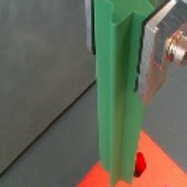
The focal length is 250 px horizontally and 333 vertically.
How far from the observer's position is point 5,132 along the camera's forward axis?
16.72 inches

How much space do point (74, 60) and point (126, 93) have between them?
340mm

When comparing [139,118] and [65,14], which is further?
[65,14]

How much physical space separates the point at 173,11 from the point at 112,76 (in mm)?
45

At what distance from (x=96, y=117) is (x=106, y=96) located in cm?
31.3

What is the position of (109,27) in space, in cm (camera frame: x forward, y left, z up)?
(13.7, -0.9, 2.7)

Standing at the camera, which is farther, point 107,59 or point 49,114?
point 49,114

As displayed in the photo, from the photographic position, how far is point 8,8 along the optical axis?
43.2 cm

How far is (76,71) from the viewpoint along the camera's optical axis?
19.44 inches

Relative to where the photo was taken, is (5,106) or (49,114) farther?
(49,114)

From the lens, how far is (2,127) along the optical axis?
0.422 metres

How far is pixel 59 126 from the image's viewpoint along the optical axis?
0.472 metres

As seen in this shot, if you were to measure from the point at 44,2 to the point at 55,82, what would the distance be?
0.365 feet

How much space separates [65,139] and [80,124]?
36mm

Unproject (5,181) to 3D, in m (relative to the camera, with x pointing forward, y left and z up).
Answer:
(0.420, 0.149, -0.112)

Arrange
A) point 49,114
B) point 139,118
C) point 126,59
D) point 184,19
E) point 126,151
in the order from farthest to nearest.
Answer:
point 49,114, point 126,151, point 139,118, point 126,59, point 184,19

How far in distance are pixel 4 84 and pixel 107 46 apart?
0.323m

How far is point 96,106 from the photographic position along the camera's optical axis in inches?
19.32

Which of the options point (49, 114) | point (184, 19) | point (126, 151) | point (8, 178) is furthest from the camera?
point (49, 114)

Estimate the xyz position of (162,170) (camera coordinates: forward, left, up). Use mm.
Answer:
(361, -104, -87)

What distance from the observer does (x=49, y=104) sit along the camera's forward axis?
465mm

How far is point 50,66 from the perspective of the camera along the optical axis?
46.7 cm

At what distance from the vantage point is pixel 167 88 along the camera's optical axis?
1.658ft
